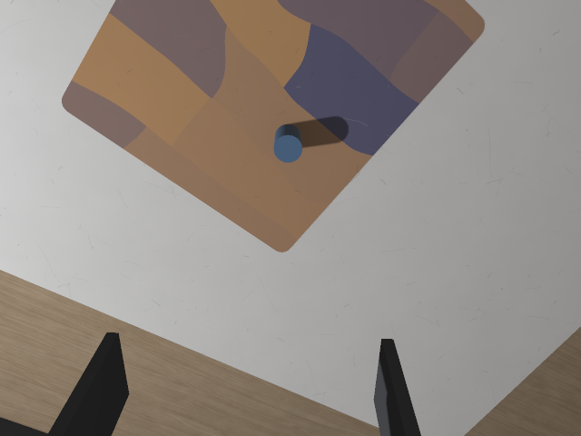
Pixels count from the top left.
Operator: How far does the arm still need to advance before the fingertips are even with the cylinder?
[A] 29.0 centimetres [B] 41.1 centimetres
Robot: [A] 29.0 centimetres
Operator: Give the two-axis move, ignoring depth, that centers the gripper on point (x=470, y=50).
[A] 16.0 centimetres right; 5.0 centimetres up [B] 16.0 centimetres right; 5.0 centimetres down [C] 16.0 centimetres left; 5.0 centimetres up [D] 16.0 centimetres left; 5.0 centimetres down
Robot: [A] 16.0 centimetres right; 5.0 centimetres up
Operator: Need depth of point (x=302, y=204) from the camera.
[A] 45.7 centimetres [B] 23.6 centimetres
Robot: [A] 45.7 centimetres
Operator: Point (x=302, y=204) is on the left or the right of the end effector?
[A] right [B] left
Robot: [A] right
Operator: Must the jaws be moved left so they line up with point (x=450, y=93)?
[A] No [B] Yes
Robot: [A] No
